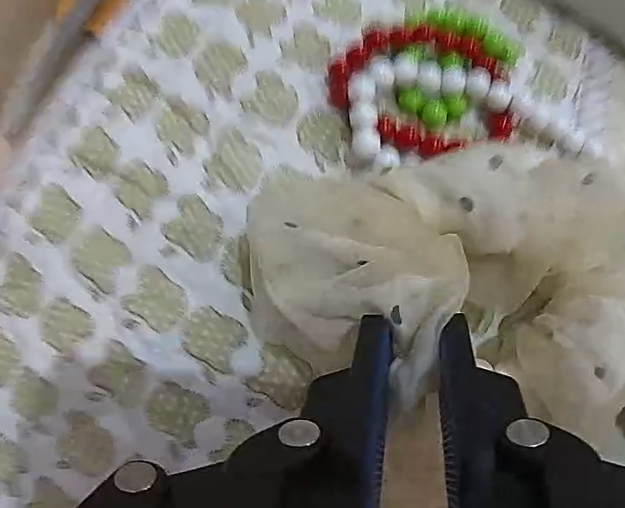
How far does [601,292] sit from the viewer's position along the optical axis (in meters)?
0.133

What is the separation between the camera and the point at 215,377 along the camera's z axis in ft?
0.513

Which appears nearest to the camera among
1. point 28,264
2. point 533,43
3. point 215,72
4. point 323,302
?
point 323,302

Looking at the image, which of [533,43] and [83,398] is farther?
[533,43]

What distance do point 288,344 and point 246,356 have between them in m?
0.017

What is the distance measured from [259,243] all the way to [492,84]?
108 millimetres

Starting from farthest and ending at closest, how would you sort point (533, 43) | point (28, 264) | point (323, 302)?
point (533, 43)
point (28, 264)
point (323, 302)

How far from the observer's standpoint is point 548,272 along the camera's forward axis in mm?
141

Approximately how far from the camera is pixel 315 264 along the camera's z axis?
136 millimetres

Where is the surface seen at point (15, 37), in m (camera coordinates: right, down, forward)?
(-0.114, -0.074, 0.163)

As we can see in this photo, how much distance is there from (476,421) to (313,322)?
5.7cm

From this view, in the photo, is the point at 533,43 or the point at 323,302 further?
the point at 533,43

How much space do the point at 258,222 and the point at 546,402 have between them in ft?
0.300

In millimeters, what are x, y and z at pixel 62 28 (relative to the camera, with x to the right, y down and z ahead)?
(-102, -83, 177)

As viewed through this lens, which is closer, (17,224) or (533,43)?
(17,224)

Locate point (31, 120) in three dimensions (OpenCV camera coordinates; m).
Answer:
(-0.104, -0.044, 0.170)

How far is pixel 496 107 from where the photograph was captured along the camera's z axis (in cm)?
17.9

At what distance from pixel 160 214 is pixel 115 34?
72mm

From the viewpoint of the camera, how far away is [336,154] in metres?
0.178

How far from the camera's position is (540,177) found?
0.486 ft

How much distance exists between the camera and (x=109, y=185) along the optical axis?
0.166 m

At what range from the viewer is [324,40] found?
7.35 inches

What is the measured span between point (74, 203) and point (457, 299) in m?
0.123
